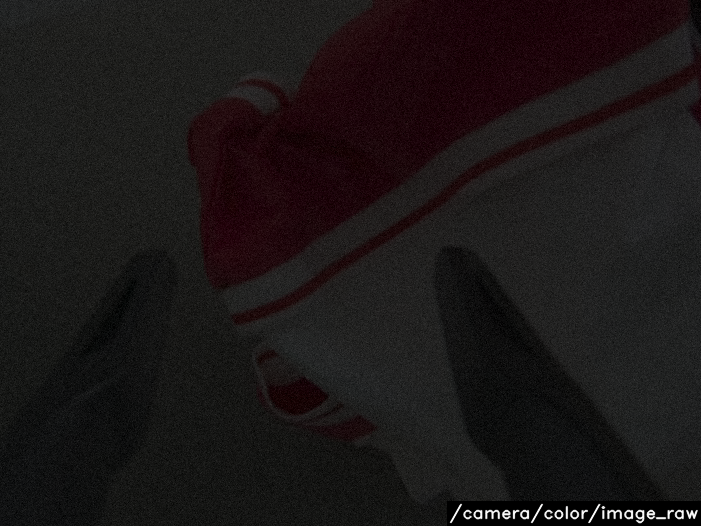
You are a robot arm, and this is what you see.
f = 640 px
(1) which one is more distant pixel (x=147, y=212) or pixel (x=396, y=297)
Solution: Between pixel (x=147, y=212) and pixel (x=396, y=297), the more distant from the lens is pixel (x=147, y=212).
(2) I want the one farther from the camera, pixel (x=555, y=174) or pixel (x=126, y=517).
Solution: As for pixel (x=555, y=174) and pixel (x=126, y=517), the farther away is pixel (x=126, y=517).
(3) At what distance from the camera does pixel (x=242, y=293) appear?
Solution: From the viewpoint of this photo, pixel (x=242, y=293) is 17.1 centimeters away.
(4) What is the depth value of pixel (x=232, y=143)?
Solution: The camera is separated from pixel (x=232, y=143) by 17.3 centimeters.
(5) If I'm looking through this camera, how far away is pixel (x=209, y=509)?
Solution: In camera coordinates, pixel (x=209, y=509) has a depth of 30.0 centimeters.
